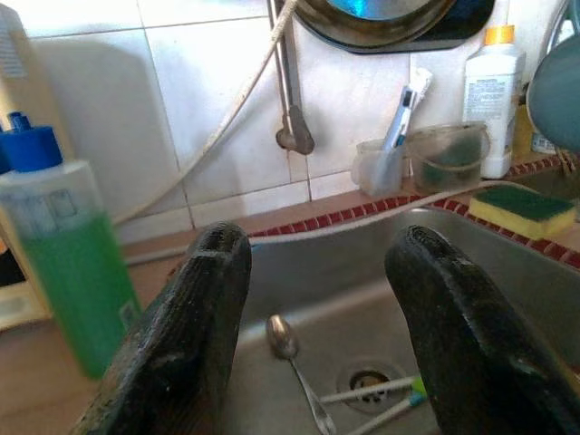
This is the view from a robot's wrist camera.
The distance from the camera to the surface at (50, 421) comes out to 0.269 meters.
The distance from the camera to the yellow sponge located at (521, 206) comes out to 0.444 meters.
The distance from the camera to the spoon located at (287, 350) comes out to 0.511 meters.
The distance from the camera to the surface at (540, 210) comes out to 0.431 meters.
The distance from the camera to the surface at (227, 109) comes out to 0.506 meters.
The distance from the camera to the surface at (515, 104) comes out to 0.554 meters.
